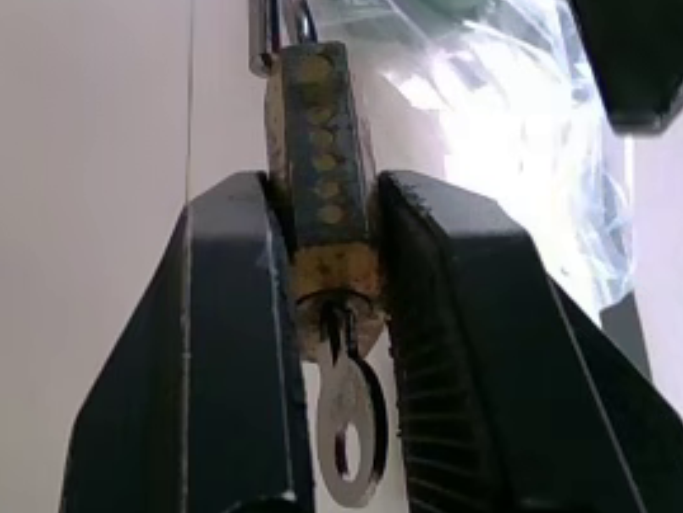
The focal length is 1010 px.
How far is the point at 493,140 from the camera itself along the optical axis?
1.829 feet

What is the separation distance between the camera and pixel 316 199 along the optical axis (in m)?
0.10

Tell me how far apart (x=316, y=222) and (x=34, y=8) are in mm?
195

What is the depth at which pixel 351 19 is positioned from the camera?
0.50 m

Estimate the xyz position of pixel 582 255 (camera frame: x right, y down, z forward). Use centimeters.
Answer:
(15.5, -0.3, 69.1)

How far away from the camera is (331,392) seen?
9.0 cm

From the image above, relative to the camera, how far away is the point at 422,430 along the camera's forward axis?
0.254 feet

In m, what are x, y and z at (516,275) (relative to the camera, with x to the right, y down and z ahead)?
(0.012, 0.001, 0.076)

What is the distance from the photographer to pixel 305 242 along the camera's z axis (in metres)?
0.09

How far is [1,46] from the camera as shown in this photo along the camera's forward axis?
0.790ft

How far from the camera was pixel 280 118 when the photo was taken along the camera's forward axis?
0.10m

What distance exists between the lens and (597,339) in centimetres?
7.4

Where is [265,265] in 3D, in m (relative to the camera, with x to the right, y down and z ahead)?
(-0.006, 0.001, 0.080)
